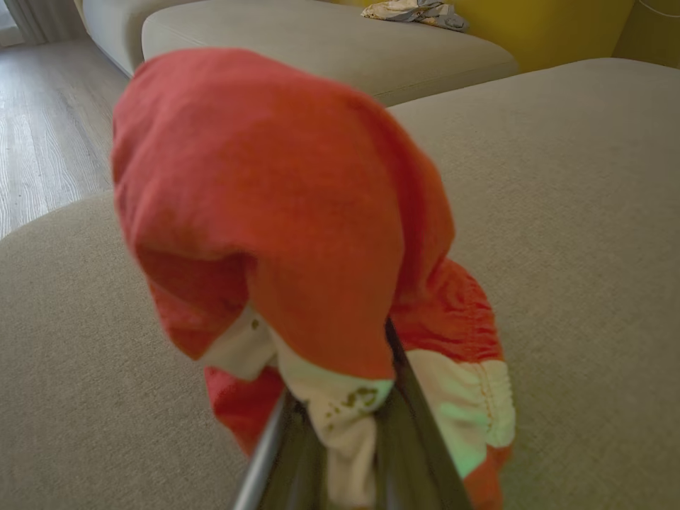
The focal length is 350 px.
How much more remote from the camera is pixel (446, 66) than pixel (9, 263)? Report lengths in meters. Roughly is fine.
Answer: About 0.37 m.
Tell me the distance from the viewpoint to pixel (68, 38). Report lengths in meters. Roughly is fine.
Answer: I'd say 2.47 m.
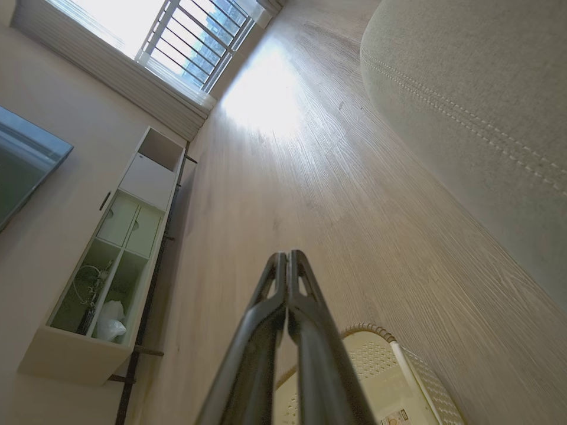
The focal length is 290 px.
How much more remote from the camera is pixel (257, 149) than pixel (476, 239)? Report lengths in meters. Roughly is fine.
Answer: About 1.10 m.
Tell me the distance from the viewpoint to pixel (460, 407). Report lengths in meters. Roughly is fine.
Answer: I'd say 0.41 m.
